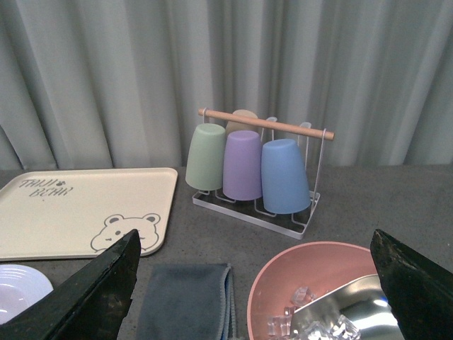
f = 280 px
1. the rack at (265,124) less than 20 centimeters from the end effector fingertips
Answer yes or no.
no
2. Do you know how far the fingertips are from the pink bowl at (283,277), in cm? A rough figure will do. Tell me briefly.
26 centimeters from the fingertips.
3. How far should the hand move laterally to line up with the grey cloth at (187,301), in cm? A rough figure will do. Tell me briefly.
For the grey cloth: 6 centimeters left.
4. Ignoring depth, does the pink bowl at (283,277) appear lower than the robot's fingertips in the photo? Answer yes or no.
Yes.
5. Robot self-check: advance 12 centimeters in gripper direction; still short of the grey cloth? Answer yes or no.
yes
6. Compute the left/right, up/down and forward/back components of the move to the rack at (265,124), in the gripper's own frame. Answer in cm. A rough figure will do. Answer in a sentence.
The hand-frame displacement from the fingertips to the rack at (265,124) is 6 centimeters right, 10 centimeters down and 38 centimeters forward.
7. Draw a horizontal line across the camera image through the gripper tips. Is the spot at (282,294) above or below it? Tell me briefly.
In the camera image, the spot at (282,294) is below the gripper tips.
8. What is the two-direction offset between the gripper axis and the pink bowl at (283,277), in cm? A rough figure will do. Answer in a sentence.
The gripper should go 6 centimeters right and 20 centimeters down.
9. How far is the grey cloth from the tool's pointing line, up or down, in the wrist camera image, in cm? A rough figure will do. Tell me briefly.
27 centimeters down relative to the gripper axis.
